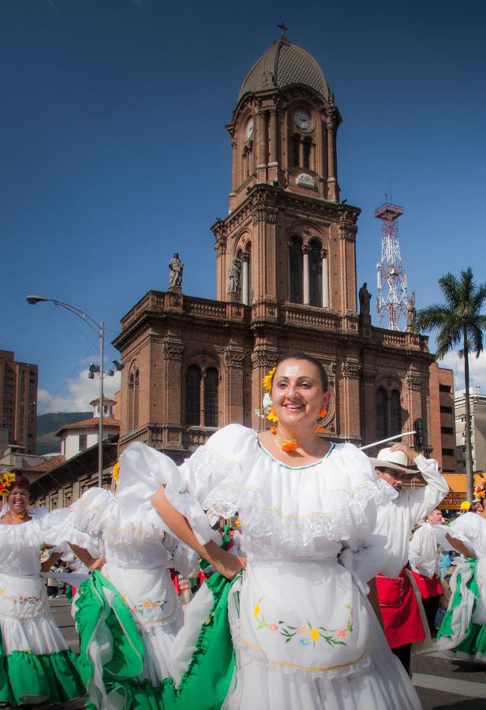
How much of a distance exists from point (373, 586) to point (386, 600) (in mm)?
2613

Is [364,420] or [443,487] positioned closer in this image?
[443,487]

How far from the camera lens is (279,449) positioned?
384 cm

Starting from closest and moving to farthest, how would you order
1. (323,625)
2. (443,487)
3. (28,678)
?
(323,625) < (443,487) < (28,678)

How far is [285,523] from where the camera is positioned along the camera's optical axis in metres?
3.43

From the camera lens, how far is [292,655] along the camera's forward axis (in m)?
3.24

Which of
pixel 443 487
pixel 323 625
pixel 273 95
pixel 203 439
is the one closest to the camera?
pixel 323 625

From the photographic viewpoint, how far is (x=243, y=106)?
43.8m

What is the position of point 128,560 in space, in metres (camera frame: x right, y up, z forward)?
(-0.92, -1.64, 5.94)

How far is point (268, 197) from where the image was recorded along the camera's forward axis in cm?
3934

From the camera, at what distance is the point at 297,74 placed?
4369cm

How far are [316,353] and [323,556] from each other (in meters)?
35.9

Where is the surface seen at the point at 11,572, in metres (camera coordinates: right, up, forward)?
(-2.27, -2.13, 7.31)

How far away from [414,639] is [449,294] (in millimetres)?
34935

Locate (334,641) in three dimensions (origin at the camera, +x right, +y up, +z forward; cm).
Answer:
(40, -126, 327)

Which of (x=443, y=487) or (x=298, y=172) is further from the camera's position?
(x=298, y=172)

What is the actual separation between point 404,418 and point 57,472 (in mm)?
21602

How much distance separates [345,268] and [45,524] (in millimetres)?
35334

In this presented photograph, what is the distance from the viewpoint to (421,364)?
1708 inches

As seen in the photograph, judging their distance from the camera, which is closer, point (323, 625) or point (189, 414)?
point (323, 625)

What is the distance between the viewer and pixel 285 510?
11.4 feet

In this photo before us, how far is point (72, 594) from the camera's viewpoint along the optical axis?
1638cm

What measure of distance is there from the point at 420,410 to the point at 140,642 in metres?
38.0
